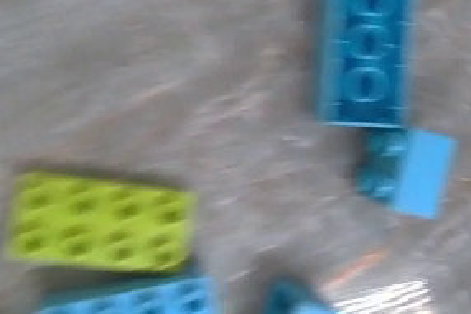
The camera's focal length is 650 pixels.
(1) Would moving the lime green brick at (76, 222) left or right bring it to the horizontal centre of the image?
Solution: right
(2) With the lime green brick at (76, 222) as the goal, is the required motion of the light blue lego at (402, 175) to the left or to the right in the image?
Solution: left
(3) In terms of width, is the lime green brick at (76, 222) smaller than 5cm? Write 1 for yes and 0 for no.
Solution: 1
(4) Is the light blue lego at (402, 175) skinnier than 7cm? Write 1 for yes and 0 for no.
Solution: 1
